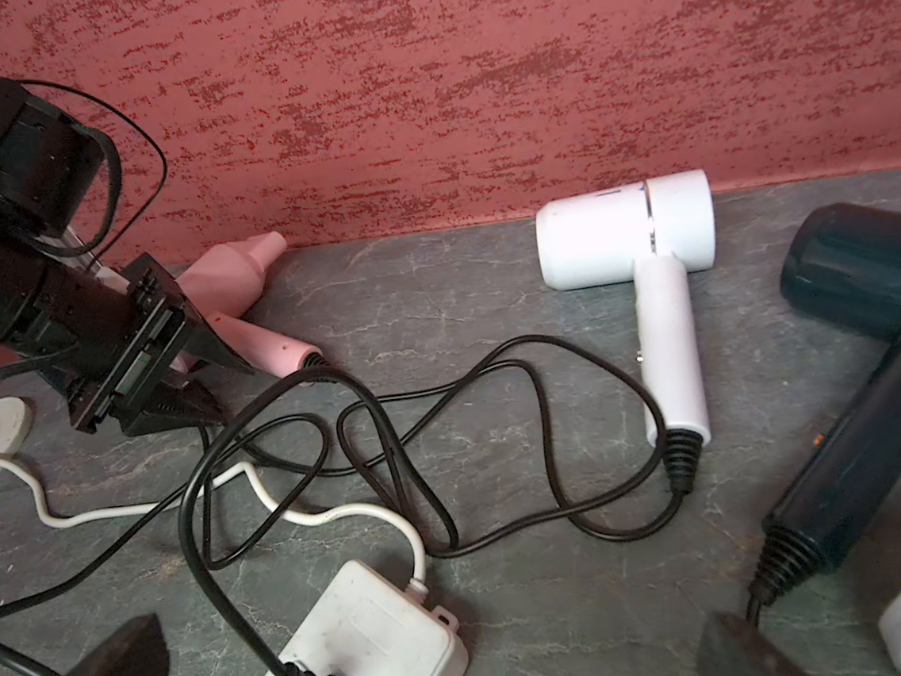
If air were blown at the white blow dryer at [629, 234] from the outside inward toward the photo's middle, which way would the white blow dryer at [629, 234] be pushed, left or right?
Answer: left
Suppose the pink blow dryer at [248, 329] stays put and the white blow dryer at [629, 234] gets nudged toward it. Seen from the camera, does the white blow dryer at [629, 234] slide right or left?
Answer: left
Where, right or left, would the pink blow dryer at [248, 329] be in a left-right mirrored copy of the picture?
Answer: right
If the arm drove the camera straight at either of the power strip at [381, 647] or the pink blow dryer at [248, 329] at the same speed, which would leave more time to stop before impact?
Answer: the pink blow dryer
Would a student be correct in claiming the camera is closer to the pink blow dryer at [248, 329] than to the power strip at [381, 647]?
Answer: no
